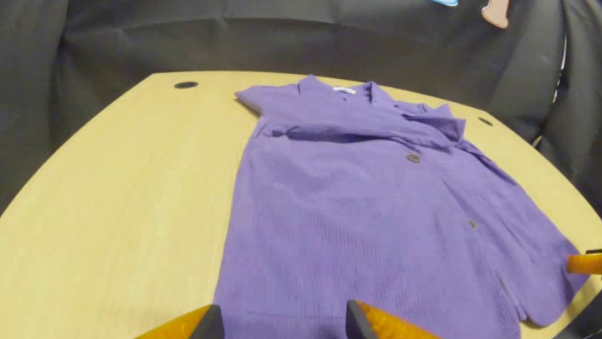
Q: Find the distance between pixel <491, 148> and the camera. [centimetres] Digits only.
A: 52.4
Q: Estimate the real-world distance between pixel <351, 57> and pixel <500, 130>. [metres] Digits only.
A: 0.546
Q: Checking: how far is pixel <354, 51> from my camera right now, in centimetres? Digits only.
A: 71.4
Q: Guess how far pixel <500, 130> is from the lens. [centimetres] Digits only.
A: 68.5
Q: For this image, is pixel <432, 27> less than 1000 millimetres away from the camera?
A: Yes.
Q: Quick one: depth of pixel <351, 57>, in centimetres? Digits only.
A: 72.8
